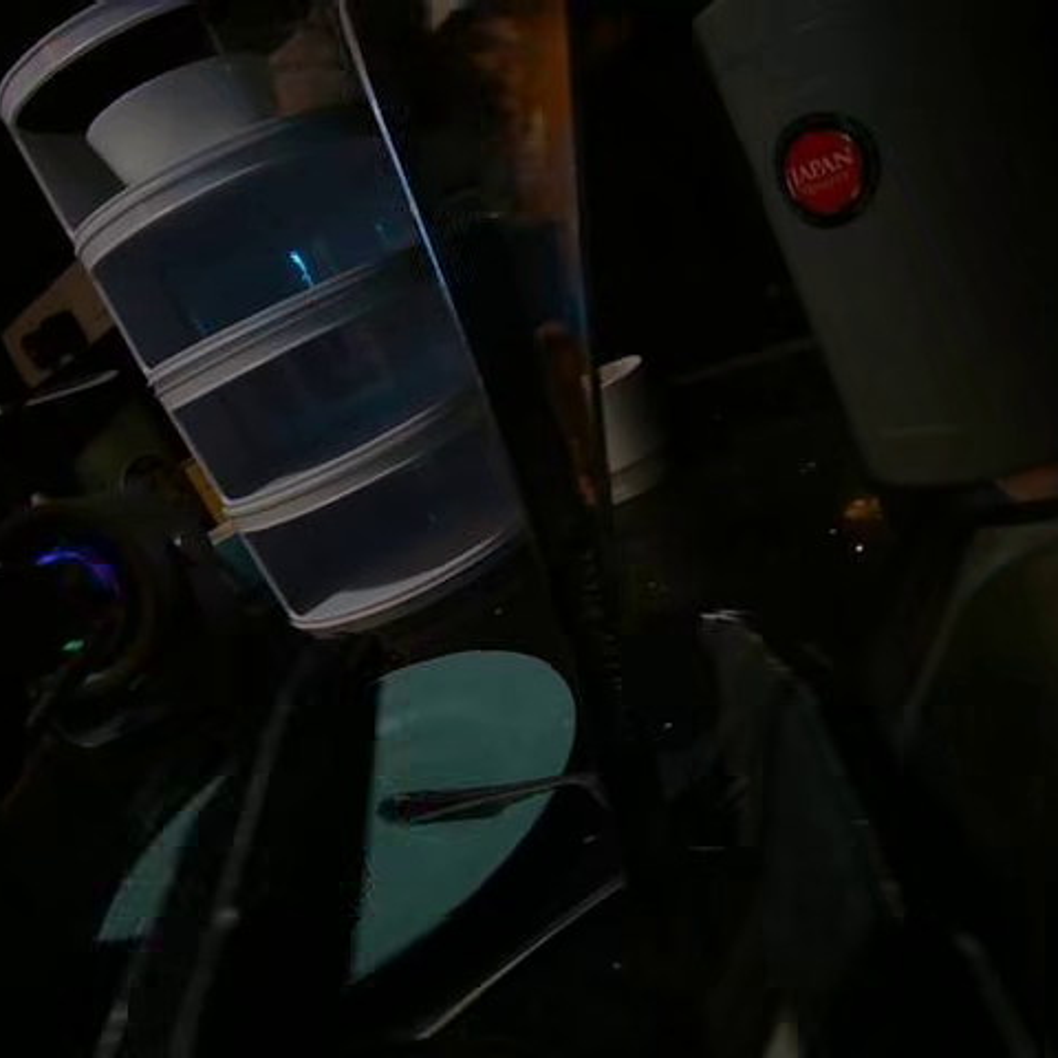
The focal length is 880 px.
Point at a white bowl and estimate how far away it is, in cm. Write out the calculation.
Position in the image: (203, 100)
Edges: (100, 154), (267, 70)
Size in the image = sqrt((267 - 100)**2 + (154 - 70)**2) = 187 px
Real size ~ 12.2 cm
Depth = focal length * real size / size in the image = 880 * 12.2 / 187 = 57.4 cm
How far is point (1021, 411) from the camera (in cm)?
37.9
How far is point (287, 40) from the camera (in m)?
0.563
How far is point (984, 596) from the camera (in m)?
0.387
